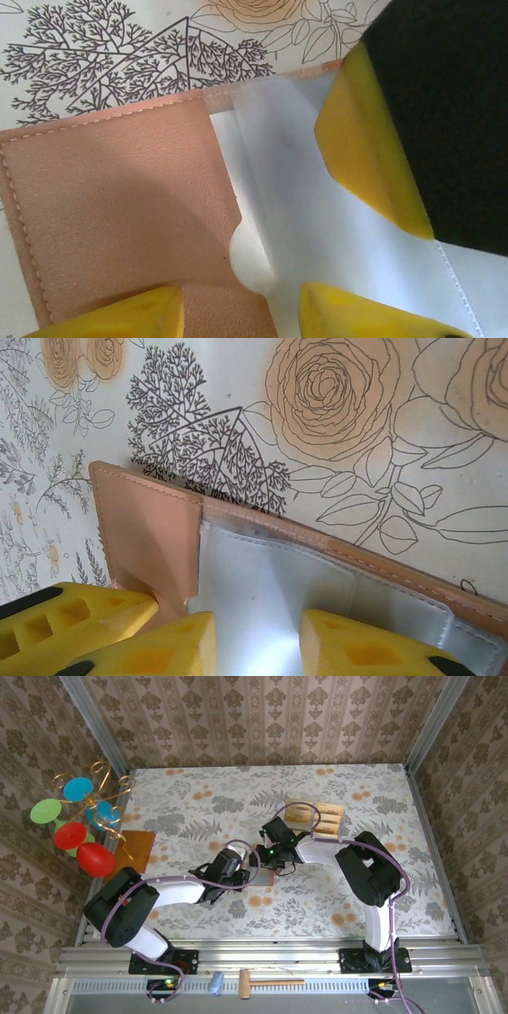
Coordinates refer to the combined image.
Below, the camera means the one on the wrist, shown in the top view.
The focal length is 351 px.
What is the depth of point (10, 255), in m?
0.097
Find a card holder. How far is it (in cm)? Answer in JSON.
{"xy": [114, 200], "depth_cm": 10.3}
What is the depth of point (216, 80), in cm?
11.5
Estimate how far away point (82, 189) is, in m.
0.103
